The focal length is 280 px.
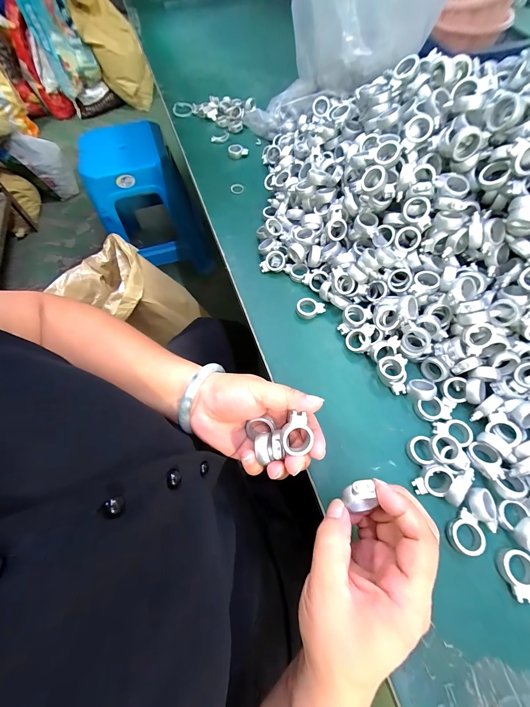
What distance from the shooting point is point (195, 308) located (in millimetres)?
803

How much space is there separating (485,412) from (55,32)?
256.5 centimetres

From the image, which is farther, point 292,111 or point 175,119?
point 175,119

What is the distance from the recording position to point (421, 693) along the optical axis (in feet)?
0.658

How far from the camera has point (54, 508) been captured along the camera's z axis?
0.132m

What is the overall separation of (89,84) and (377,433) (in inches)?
100.23

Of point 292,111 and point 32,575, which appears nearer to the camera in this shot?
point 32,575

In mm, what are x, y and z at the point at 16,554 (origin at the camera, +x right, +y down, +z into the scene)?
(-102, 82, 115)

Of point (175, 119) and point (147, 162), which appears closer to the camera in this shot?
point (175, 119)

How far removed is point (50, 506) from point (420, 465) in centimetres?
28.1

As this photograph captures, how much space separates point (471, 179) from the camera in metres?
0.286

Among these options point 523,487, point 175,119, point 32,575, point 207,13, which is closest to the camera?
point 32,575

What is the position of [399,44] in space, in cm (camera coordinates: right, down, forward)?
(20.2, -46.3, 42.2)

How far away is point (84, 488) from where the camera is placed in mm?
145

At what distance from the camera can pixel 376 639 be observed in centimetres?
15.6

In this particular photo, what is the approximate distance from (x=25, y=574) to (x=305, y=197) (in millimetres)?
408

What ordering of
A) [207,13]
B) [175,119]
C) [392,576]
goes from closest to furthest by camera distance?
[392,576] → [175,119] → [207,13]

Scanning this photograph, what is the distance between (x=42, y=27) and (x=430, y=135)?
2.375 m

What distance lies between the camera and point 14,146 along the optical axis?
4.402ft

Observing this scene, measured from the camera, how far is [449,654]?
8.22 inches

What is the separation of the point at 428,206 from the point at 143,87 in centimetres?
247.5

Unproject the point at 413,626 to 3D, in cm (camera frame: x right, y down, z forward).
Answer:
(8.1, 14.8, 15.3)

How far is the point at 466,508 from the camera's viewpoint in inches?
9.64
